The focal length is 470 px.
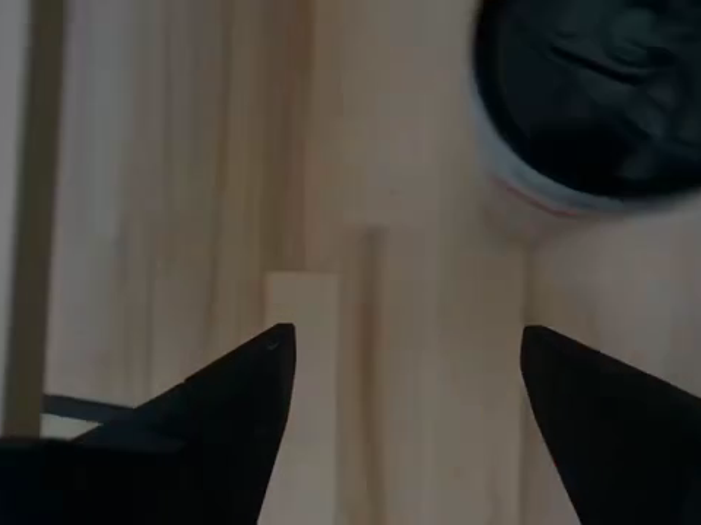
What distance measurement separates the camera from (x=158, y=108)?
0.912 ft

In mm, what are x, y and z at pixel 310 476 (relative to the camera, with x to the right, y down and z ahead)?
(-21, 113, 249)

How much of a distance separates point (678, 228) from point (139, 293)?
28.1 cm

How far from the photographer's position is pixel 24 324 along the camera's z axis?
0.412 feet

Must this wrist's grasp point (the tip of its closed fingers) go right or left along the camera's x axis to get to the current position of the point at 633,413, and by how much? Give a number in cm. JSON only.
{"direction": "right", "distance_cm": 2.7}

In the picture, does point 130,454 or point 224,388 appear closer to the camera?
point 130,454

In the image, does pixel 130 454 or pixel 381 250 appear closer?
pixel 130 454

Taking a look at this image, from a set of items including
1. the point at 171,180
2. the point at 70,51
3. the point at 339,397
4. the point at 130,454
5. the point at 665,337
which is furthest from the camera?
the point at 70,51

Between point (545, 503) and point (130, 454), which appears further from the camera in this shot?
point (545, 503)

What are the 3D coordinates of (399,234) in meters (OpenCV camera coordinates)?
(0.025, -0.014, 0.238)

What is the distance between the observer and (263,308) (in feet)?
0.845

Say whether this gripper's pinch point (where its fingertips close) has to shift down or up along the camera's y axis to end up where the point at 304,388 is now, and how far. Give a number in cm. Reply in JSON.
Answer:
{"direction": "down", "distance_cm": 4.7}

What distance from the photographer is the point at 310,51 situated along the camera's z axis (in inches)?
9.96

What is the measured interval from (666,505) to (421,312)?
0.174 meters

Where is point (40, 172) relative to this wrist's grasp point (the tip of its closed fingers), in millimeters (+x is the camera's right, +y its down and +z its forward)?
(-96, -44, 18)

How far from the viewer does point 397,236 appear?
0.238 m

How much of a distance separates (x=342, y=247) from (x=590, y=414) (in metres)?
0.178

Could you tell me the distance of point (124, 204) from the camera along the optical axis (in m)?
0.283

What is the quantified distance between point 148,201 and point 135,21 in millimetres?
108

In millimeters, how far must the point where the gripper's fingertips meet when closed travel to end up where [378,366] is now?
135

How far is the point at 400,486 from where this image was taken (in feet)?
0.772

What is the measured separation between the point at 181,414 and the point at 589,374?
65 millimetres

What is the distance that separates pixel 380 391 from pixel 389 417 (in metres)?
0.014

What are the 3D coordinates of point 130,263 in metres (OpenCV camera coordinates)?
(-0.128, 0.000, 0.281)

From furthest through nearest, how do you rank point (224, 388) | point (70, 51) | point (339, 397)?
point (70, 51) > point (339, 397) > point (224, 388)

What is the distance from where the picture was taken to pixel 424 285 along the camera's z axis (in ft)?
0.768

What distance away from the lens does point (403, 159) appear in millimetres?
238
